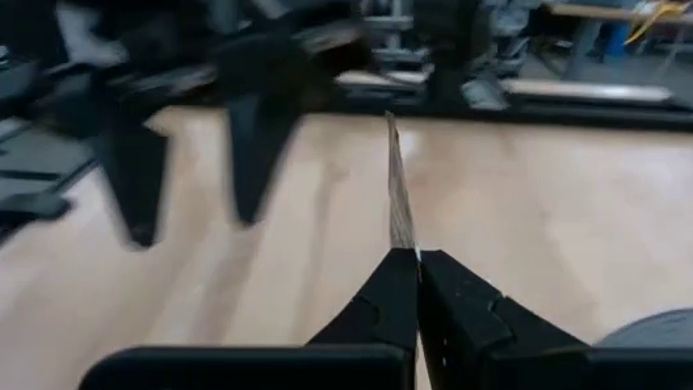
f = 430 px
**Question:** If you stretched a string from point (112, 74) straight to point (634, 120), how long would it be?
**Answer:** 0.56m.

**Question:** So how far away from us is point (62, 131) in this picture?
**Answer:** 0.20m.

**Question:** For point (525, 331) and point (450, 65), whose distance to the camera is larger?
**Answer:** Point (450, 65).

